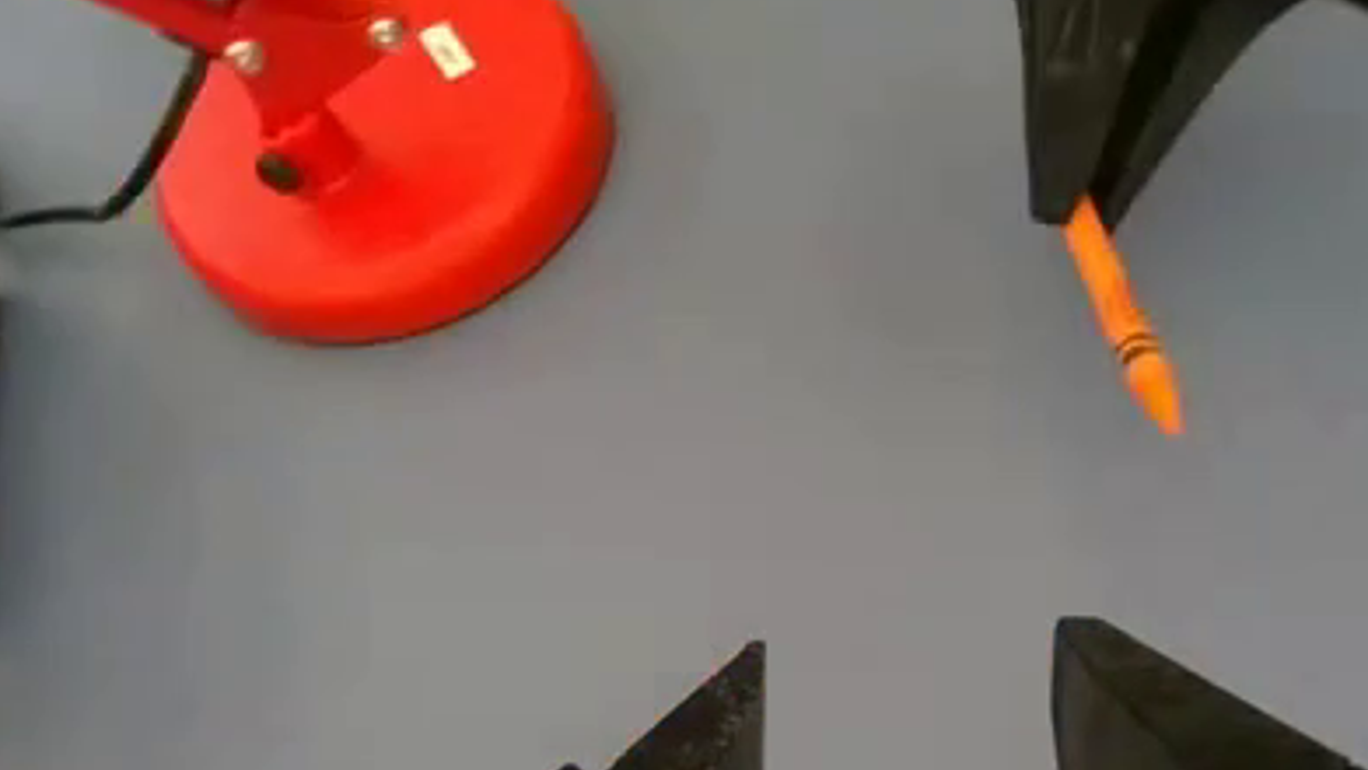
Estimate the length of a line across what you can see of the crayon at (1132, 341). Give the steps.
True size: about 5.7 cm
Opposite edges: (1070, 211), (1176, 432)
Size in the image = sqrt((1176 - 1070)^2 + (432 - 211)^2) = 245 px
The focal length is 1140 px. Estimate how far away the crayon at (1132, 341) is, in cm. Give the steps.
Distance from the camera = focal length * true size / size in the image = 1140 * 5.7 / 245 = 26.5 cm
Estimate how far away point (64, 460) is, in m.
0.342
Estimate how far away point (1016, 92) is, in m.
0.355
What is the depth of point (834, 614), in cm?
28.8
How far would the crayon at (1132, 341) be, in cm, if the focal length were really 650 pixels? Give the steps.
Distance from the camera = focal length * true size / size in the image = 650 * 5.7 / 245 = 15.1 cm
